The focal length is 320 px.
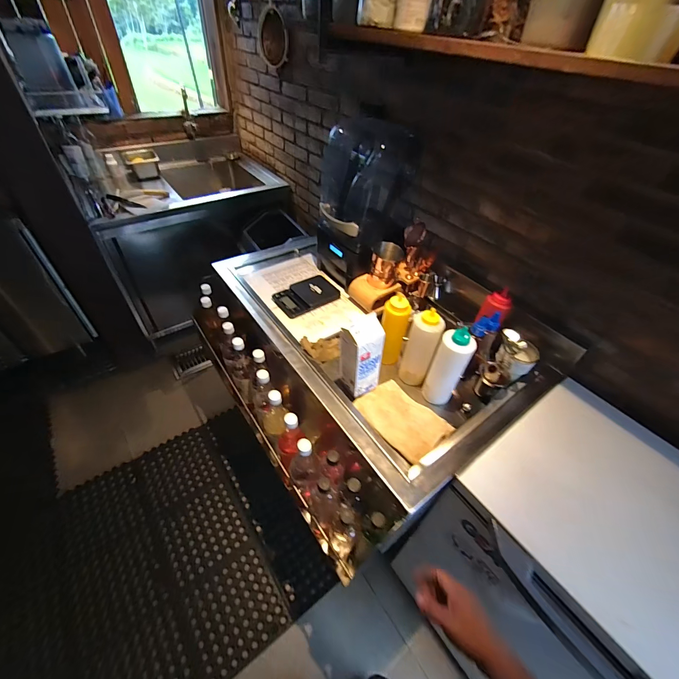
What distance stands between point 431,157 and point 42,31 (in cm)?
122.9

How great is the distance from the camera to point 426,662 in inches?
39.67

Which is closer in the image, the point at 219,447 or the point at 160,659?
the point at 160,659

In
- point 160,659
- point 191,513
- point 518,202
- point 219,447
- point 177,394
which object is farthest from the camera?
point 177,394

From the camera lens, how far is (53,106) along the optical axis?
41.47 inches

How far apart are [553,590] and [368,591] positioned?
0.783 metres

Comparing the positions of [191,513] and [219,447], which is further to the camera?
[219,447]

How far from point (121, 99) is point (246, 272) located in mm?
1271

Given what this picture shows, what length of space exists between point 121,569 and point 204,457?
451 millimetres

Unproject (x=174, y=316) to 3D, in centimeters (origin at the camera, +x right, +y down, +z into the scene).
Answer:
(-91.8, -12.7, 178.0)

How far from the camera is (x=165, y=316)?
1.727 m

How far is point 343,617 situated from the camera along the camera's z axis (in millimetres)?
1094

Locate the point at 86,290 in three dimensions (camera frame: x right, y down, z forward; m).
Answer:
(-1.188, -0.228, 1.504)

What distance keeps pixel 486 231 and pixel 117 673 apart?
1.714 meters

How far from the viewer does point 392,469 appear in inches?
25.91

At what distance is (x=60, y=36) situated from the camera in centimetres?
130.9

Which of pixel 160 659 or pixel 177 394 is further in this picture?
pixel 177 394

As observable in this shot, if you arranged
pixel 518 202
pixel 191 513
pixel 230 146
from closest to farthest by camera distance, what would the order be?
pixel 518 202 → pixel 191 513 → pixel 230 146

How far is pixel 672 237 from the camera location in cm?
61.9

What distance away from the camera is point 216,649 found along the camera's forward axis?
101.8 centimetres

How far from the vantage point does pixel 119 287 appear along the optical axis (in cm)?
148.1

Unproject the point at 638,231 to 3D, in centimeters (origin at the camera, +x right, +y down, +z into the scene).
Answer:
(61.7, -22.3, 66.3)

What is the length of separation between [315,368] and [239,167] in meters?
1.581
